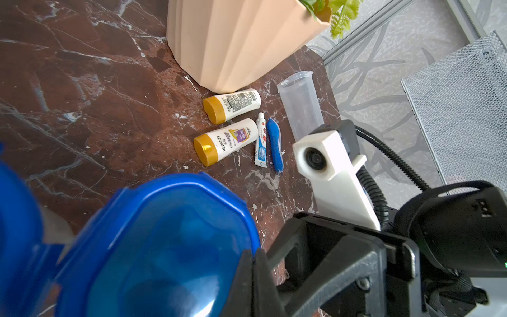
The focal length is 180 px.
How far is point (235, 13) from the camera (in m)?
0.182
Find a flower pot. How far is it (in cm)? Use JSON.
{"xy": [229, 38], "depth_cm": 20.6}
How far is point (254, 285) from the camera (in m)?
0.071
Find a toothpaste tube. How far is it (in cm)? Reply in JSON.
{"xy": [259, 161], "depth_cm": 32.9}
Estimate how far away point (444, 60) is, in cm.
53.1
